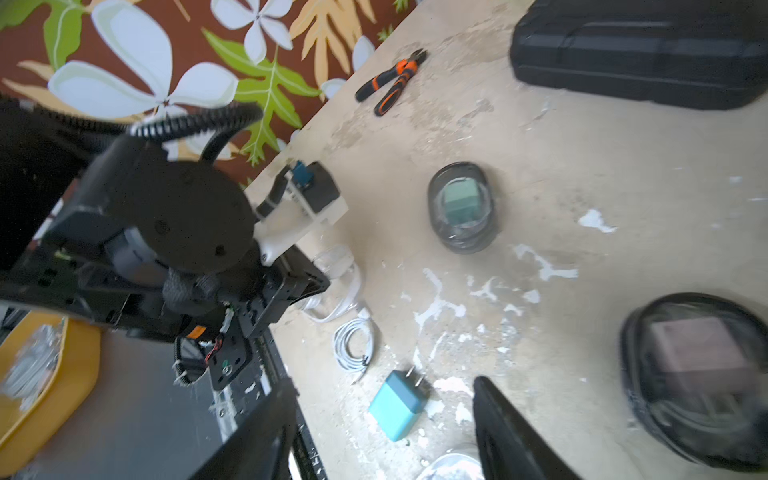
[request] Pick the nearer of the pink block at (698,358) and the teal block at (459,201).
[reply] pink block
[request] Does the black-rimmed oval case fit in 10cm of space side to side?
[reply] yes
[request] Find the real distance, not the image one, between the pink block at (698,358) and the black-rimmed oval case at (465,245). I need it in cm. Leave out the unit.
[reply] 18.9
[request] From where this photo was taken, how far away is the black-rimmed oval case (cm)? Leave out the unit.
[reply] 31.2
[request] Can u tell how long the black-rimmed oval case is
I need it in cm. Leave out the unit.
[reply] 10.8
